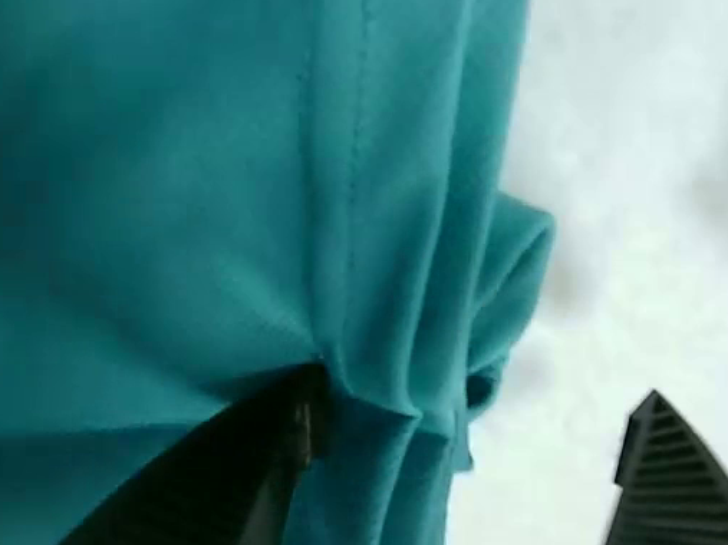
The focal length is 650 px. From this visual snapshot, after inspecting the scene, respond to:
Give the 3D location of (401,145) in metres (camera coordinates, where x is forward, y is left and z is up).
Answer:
(0.107, -0.006, 0.021)

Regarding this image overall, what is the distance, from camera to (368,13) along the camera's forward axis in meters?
0.098

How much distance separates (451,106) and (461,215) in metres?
0.019

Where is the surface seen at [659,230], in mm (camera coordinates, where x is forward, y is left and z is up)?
(118, -54, 8)

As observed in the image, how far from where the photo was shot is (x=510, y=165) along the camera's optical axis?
112 millimetres

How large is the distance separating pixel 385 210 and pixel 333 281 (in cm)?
1.7

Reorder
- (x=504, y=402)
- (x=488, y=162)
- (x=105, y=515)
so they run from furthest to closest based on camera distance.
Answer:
(x=504, y=402)
(x=488, y=162)
(x=105, y=515)

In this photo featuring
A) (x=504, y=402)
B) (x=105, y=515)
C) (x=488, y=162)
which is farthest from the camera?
(x=504, y=402)

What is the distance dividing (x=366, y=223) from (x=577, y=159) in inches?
1.49

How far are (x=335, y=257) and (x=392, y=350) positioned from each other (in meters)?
0.022

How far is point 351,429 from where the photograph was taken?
0.132 meters

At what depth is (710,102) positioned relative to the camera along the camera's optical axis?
106mm

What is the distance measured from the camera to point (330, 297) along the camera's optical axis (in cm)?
12.2

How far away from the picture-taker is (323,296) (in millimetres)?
122

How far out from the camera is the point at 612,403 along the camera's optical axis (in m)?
0.140

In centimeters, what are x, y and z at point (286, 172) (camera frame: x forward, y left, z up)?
(11.2, 1.3, 1.7)

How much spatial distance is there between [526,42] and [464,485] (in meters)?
0.103

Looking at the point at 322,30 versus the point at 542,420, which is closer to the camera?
the point at 322,30

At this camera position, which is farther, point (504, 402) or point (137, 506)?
point (504, 402)

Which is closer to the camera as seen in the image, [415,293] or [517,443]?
[415,293]

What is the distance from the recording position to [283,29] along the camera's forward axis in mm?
100

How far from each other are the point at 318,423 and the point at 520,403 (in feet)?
0.153

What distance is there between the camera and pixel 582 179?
4.50 inches
